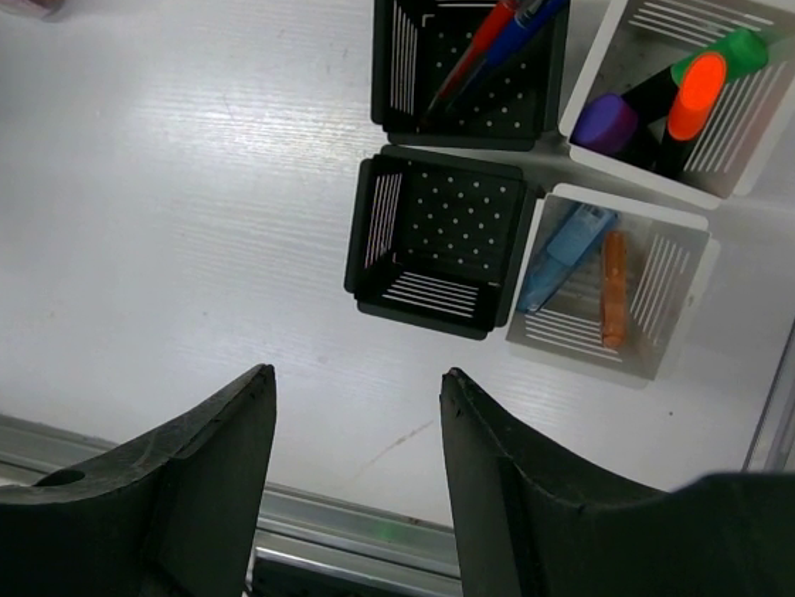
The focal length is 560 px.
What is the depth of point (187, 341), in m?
0.445
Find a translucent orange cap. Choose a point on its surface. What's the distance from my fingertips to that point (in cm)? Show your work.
Where the fingertips would meet: at (356, 378), depth ≈ 14.9 cm
Translucent orange cap: at (703, 80), depth ≈ 23.3 cm
Ahead = object depth − fingertip depth = 23.3 − 14.9 = 8.4 cm
Right of the fingertips ≈ 14.4 cm
Down from the fingertips ≈ -11.5 cm
Distance = √(ahead² + right² + down²) = √(8.4² + 14.4² + (-11.5)²) = 20.3 cm
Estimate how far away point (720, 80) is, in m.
0.231
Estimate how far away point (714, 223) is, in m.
0.337
